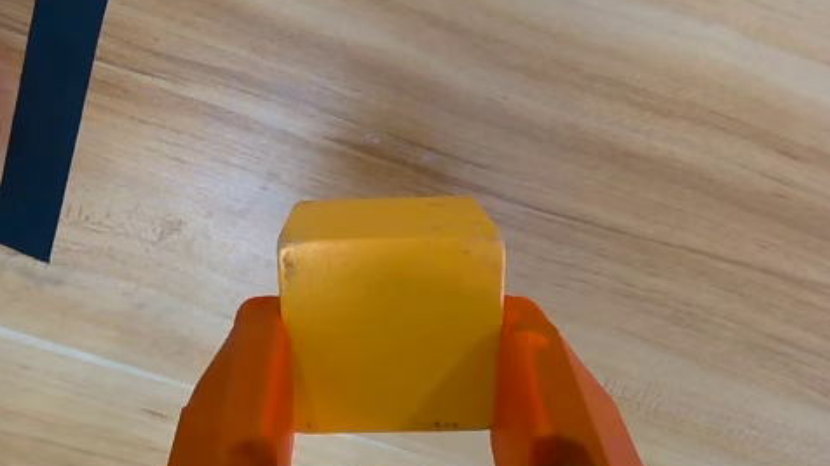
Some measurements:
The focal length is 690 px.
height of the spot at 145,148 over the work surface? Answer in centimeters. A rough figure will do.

0 centimetres

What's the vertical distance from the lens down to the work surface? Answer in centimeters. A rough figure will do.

21 centimetres

